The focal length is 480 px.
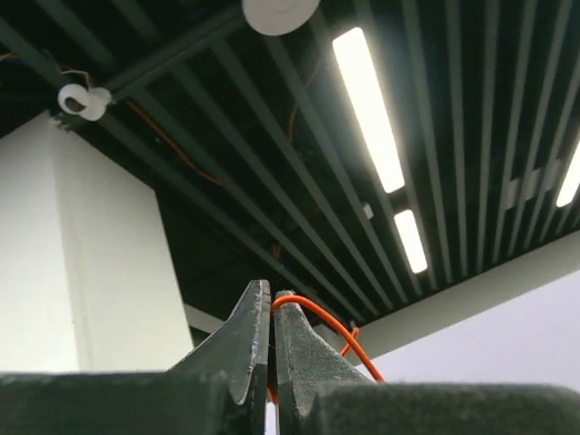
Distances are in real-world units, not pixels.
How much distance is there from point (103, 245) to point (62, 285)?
24.5 cm

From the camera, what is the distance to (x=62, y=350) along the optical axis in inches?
40.73

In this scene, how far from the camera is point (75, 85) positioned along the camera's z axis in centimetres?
131.8

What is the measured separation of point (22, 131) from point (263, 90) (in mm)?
795

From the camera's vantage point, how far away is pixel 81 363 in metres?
1.019

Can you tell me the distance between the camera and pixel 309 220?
8.599 ft

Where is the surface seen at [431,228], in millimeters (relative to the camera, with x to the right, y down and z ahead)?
(920, 75, 3152)

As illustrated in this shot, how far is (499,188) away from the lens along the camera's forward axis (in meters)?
3.011

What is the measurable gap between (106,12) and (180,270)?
1546 millimetres

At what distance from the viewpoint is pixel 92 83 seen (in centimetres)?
137.3

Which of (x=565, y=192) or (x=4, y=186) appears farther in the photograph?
(x=565, y=192)

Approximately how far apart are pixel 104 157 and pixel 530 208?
2.898 m

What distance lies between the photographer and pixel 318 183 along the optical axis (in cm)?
235.6

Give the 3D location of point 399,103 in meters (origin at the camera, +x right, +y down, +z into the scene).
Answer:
(0.455, -0.475, 2.033)

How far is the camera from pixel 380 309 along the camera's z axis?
4.076 m

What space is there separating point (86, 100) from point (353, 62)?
0.917 m

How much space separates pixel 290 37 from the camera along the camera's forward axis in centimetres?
157.1

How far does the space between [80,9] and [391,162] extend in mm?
1518

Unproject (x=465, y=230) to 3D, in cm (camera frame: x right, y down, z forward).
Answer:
(121.2, 9.5, 334.0)

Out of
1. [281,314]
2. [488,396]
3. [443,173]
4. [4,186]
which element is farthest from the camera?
[443,173]

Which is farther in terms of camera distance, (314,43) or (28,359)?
(314,43)

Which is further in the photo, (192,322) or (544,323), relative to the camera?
(192,322)

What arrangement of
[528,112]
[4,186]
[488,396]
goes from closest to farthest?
[488,396] → [4,186] → [528,112]
